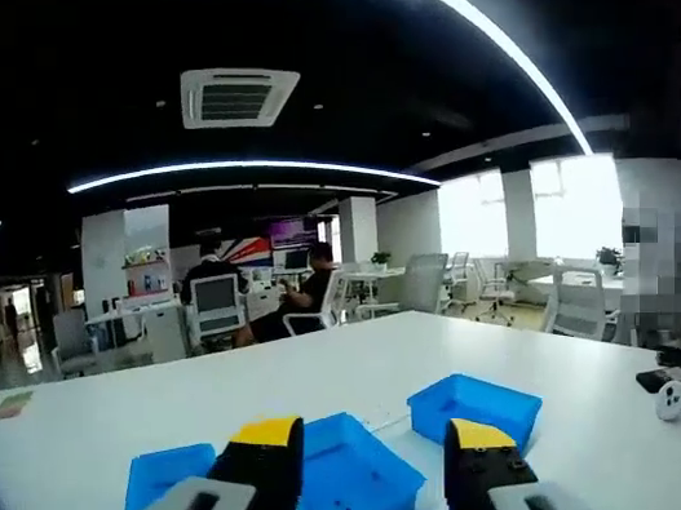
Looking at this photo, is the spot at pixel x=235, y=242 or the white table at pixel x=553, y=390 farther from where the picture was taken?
the spot at pixel x=235, y=242

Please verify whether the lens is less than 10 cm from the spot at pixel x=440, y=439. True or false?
false

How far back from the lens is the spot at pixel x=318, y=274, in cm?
around 220 cm

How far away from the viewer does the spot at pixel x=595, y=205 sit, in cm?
around 273 cm

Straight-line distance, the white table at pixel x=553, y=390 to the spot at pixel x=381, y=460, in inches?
around 14 in

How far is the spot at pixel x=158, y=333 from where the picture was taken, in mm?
around 2317 mm

